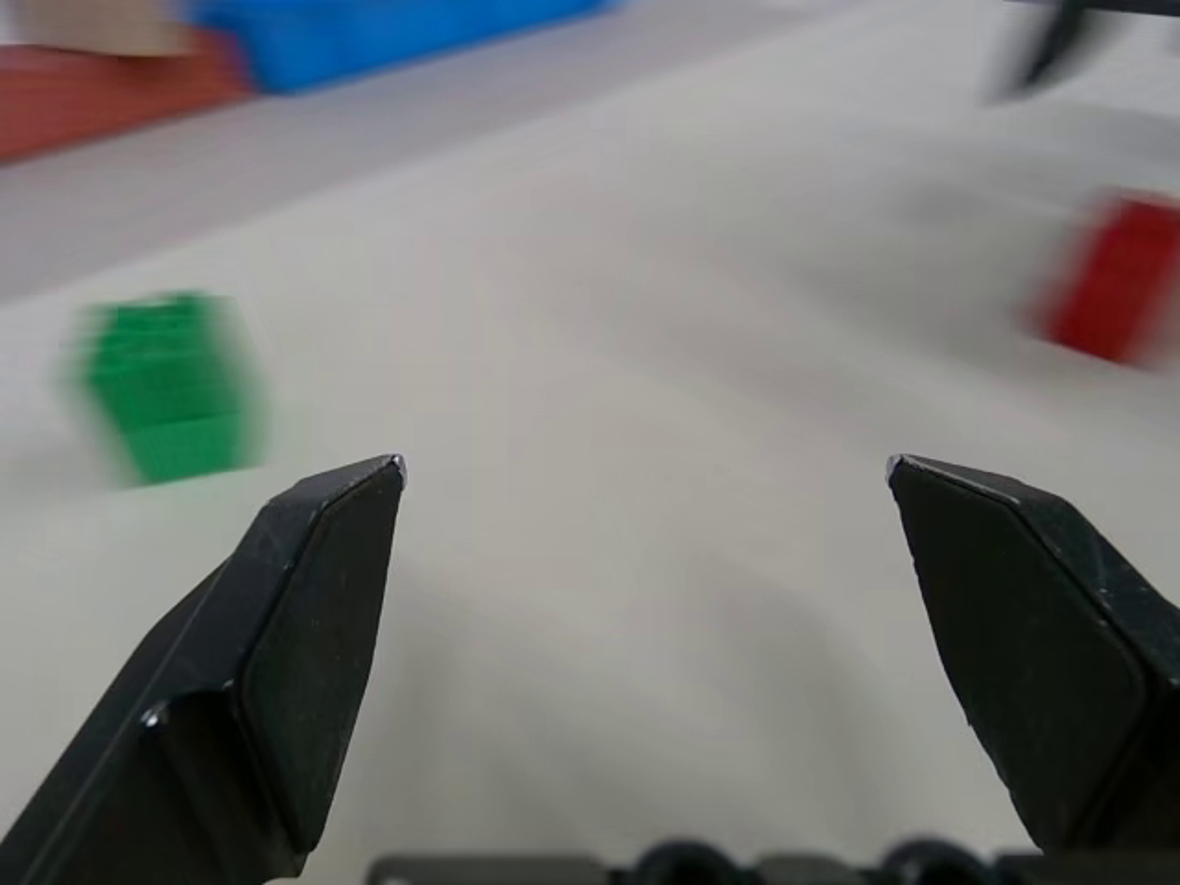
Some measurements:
The green cube sits 178 millimeters from the camera.
The span of the green cube along its longest direction is 48 millimeters.
